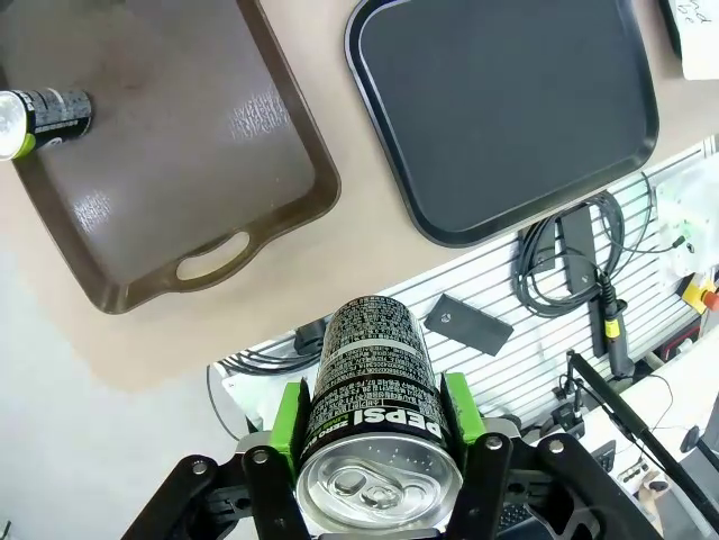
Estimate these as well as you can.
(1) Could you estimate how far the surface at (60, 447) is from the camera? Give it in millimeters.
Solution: about 1487 millimeters
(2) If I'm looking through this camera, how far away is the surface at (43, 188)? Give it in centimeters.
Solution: about 32.0 centimeters
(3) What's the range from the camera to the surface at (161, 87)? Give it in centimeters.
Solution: about 31.2 centimeters
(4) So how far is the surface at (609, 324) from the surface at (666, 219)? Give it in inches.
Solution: about 9.4 inches
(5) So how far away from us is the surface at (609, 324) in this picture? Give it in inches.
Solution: about 26.6 inches
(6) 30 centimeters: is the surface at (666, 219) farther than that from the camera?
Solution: yes
